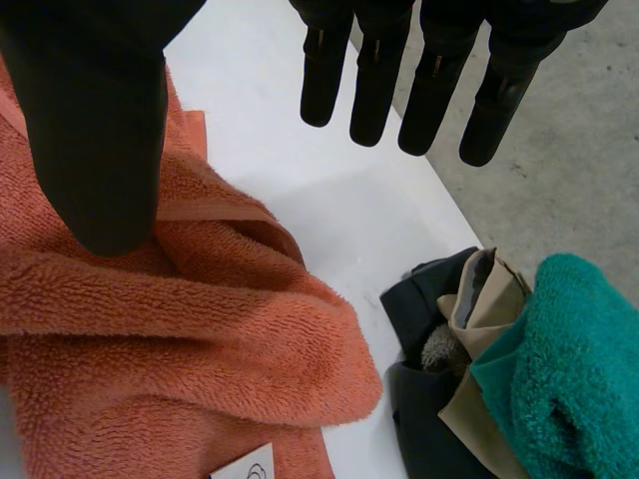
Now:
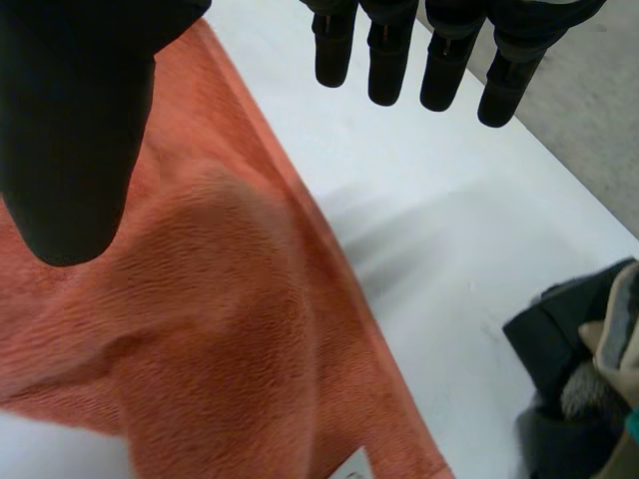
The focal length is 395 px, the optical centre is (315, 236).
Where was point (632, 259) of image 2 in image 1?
[476, 249]
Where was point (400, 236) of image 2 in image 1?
[302, 208]
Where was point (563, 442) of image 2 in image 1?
[422, 386]
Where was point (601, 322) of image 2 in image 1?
[455, 294]
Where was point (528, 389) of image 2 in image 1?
[396, 347]
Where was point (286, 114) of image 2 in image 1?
[199, 70]
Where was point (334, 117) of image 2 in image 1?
[247, 83]
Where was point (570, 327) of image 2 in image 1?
[432, 298]
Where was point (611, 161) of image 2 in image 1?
[465, 167]
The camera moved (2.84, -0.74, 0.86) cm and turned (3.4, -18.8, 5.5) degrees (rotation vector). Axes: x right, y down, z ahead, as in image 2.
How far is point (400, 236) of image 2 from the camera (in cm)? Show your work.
Same point in image 1: (302, 208)
Lens distortion: small
Without the rotation = (302, 208) rotated by (-3.4, 18.8, -5.5) degrees = (433, 226)
Parallax in x = 433 - 400 = 33 px
Pixels from centre = 433 - 315 = 118 px
Depth = (focal length * move right - pixels from centre * move ahead) / parallax = (395 * 2.84 - 118 * 0.86) / 33 = (1121.8 - 101.48) / 33 = 1020.32 / 33 = 30.9 cm
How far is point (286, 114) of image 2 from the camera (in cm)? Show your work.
Same point in image 1: (199, 70)
Lens distortion: small
Without the rotation = (199, 70) rotated by (-3.4, 18.8, -5.5) degrees = (320, 109)
Parallax in x = 320 - 286 = 34 px
Pixels from centre = 320 - 315 = 5 px
Depth = (focal length * move right - pixels from centre * move ahead) / parallax = (395 * 2.84 - 5 * 0.86) / 34 = (1121.8 - 4.3) / 34 = 1117.5 / 34 = 32.9 cm
